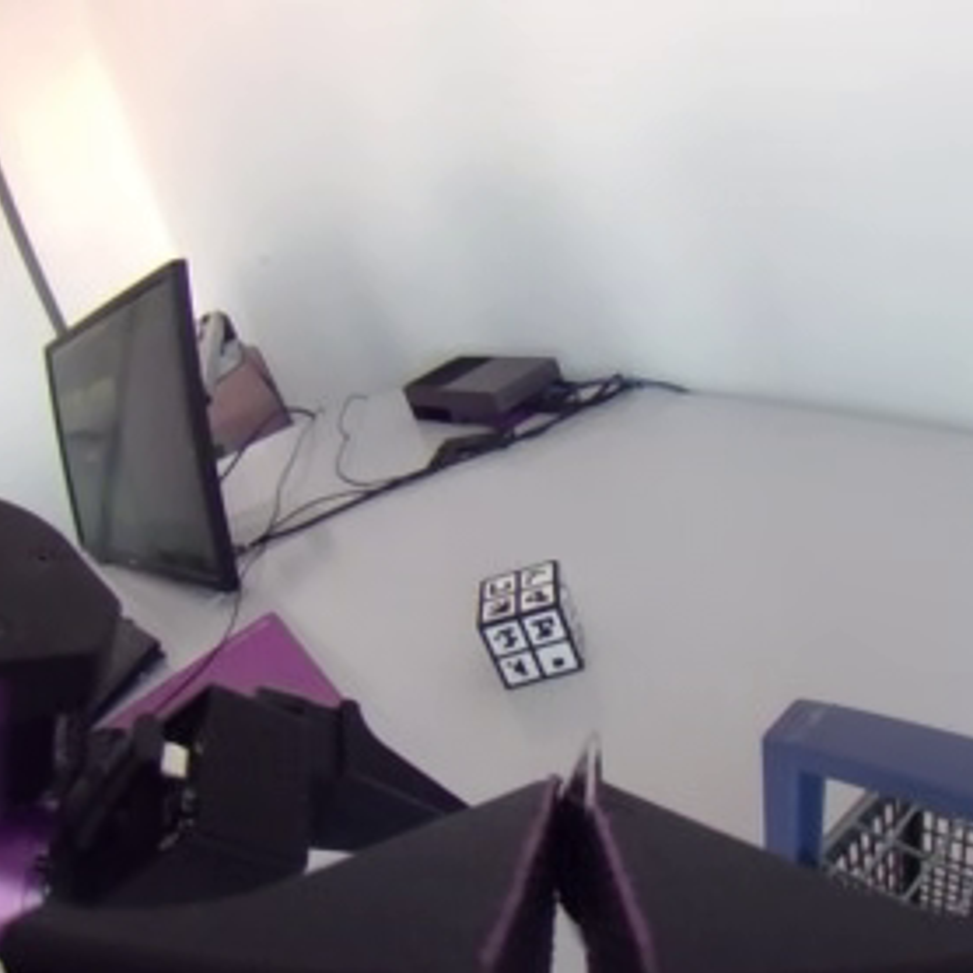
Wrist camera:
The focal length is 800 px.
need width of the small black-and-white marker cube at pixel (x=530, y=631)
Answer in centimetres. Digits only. 6.3
